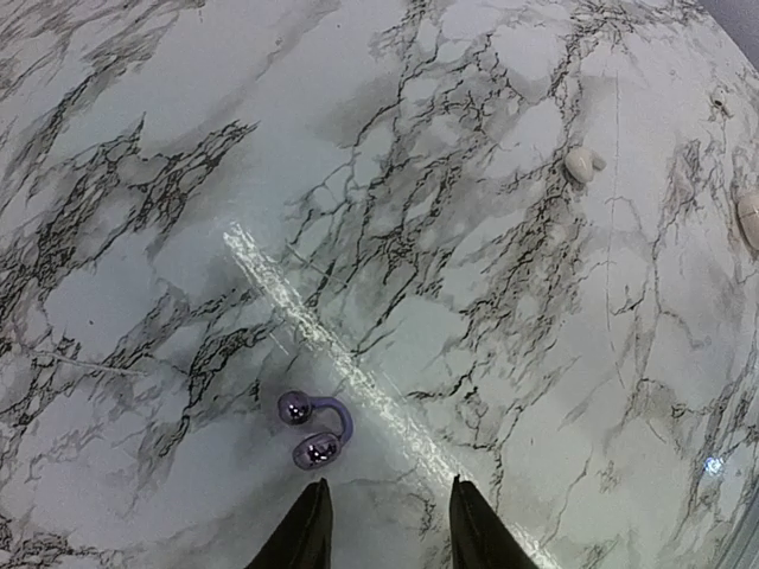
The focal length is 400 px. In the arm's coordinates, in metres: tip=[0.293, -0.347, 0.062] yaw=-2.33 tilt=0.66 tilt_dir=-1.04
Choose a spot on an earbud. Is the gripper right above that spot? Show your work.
Earbud: pixel (320, 449)
Going straight down, the gripper lands at: (362, 459)
Error right in the picture ≈ -0.016 m
Error up in the picture ≈ 0.005 m
Picture right, in the arm's axes = (cos(yaw), sin(yaw)) = (cos(-2.33), sin(-2.33)) = (-0.688, -0.725)
Picture up, in the arm's axes = (-sin(yaw), cos(yaw)) = (0.725, -0.688)
Move = error right × picture right + error up × picture up = -0.016 × (-0.688, -0.725) + 0.005 × (0.725, -0.688) = (0.015, 0.008) m
Target = tip + move = (0.293, -0.347) + (0.015, 0.008) = (0.308, -0.339) m
Distance to move = √(0.015² + 0.008²) = 0.017 m
Lined up (within 0.02 m)? 0.017 < 0.02, so yes
